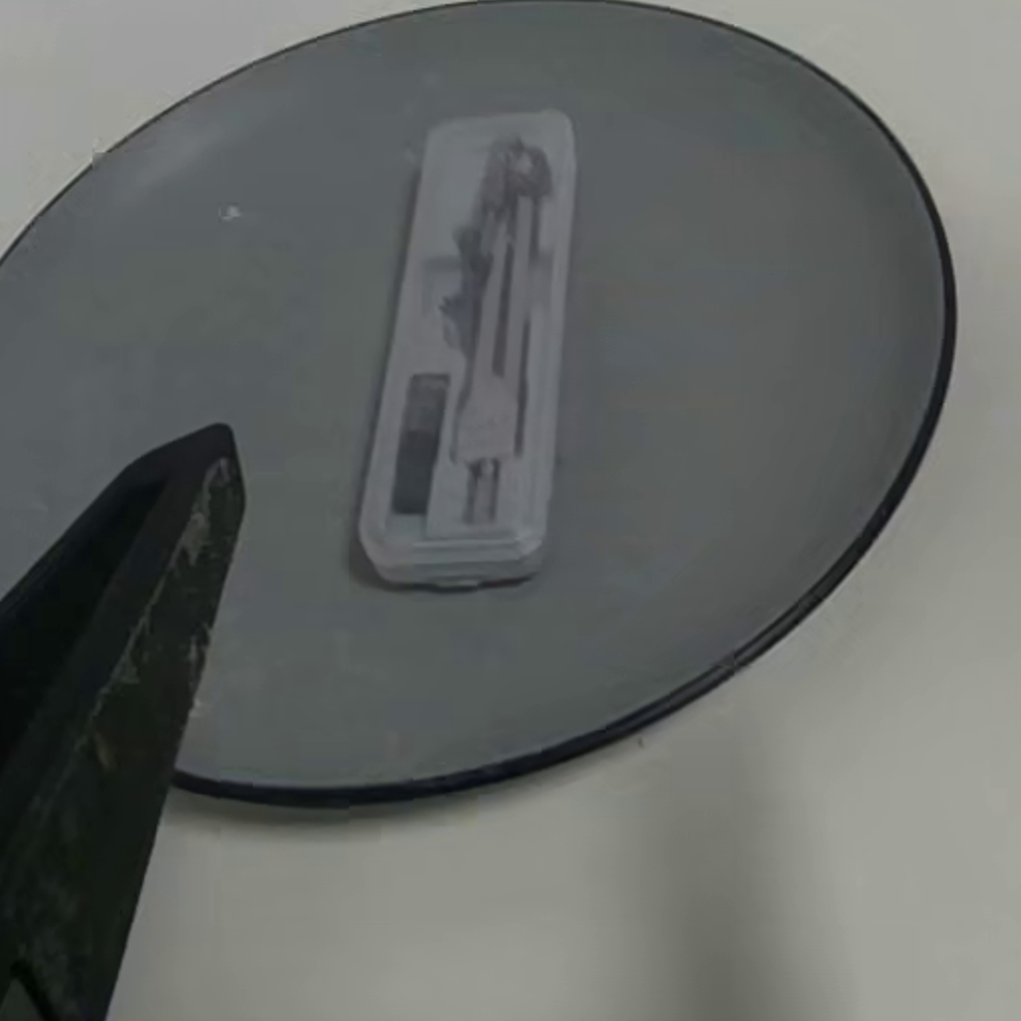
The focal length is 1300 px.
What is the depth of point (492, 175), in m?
0.320
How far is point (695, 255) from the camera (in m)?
0.294
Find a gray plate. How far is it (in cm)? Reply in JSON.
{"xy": [727, 368], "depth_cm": 27.4}
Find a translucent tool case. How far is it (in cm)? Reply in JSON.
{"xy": [472, 350], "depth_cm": 28.8}
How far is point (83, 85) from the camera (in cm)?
39.7
